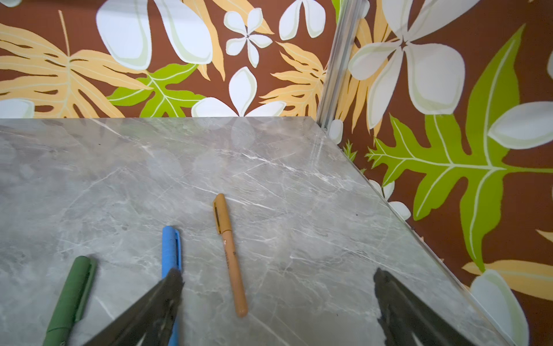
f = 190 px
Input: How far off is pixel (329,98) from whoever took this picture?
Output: 49 cm
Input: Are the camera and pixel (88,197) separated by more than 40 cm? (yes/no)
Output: no
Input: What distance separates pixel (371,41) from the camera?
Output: 38 cm
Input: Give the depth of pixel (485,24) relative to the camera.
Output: 21 cm
